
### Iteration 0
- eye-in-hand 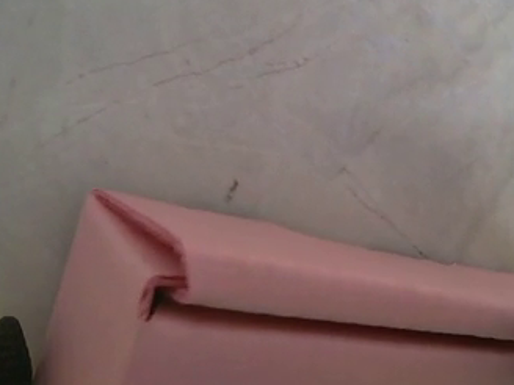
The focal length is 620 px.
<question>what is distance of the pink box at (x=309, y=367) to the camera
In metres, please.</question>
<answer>The camera is 0.084 metres from the pink box at (x=309, y=367).</answer>
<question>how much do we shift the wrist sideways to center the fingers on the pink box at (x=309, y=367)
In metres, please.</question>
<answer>Roughly 0.003 metres to the right.</answer>

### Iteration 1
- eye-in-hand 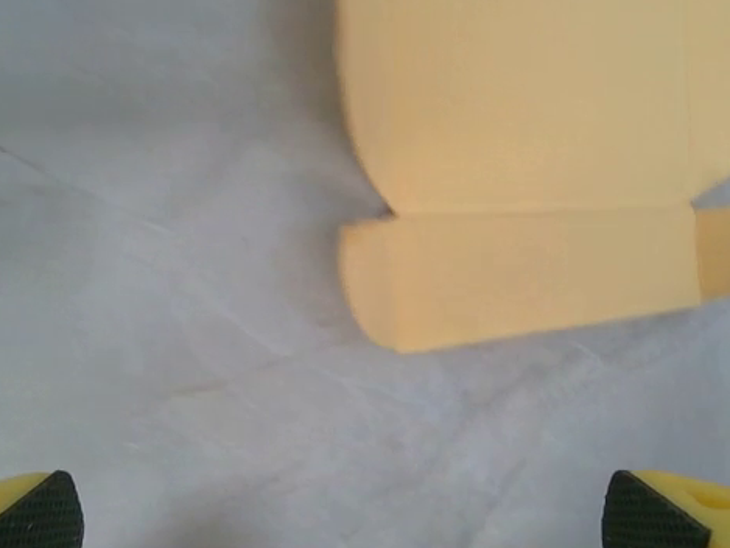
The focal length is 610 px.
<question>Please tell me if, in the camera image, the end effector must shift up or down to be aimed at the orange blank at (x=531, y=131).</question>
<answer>Shift up.</answer>
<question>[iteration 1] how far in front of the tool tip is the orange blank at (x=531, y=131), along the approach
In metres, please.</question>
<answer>Approximately 0.136 metres.</answer>
